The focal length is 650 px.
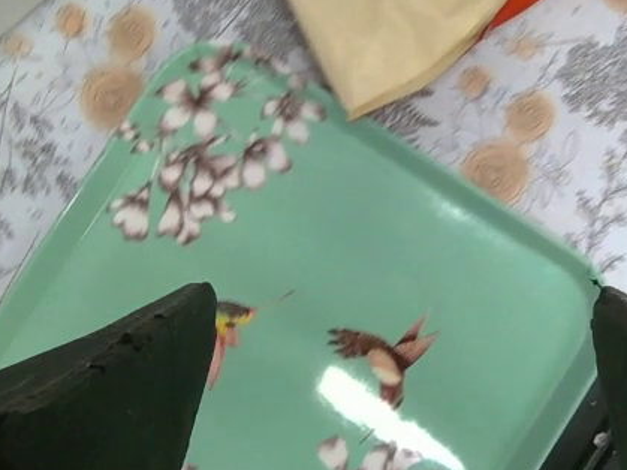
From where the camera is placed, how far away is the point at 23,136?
0.419m

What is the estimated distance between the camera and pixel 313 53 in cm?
39.3

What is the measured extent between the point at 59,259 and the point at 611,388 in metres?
0.351

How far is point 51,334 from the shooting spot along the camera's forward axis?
0.407 meters

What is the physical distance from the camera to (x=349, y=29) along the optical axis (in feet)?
1.173

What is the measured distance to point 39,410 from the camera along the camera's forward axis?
0.086 meters

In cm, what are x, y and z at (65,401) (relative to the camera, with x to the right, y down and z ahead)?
(-3.3, 2.2, 9.2)

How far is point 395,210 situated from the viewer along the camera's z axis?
379mm

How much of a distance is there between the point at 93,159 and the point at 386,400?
0.751ft

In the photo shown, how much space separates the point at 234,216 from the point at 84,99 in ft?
0.390

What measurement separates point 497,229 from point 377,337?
0.310 feet

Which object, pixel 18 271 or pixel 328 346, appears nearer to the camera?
pixel 328 346

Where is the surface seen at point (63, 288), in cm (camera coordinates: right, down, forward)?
(-14.6, 3.1, 40.7)

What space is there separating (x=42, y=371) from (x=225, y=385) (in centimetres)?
29.8

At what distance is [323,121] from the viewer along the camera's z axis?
387 millimetres

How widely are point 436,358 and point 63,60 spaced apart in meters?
0.290

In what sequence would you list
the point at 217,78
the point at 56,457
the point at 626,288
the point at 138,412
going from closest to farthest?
the point at 56,457 < the point at 138,412 < the point at 626,288 < the point at 217,78

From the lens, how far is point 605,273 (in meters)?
0.362

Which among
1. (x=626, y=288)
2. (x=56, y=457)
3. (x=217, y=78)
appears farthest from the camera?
(x=217, y=78)

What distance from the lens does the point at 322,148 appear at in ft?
1.269

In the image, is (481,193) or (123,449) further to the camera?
(481,193)

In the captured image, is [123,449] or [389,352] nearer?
[123,449]

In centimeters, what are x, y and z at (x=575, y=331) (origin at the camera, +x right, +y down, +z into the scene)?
(15.3, 5.7, 36.0)
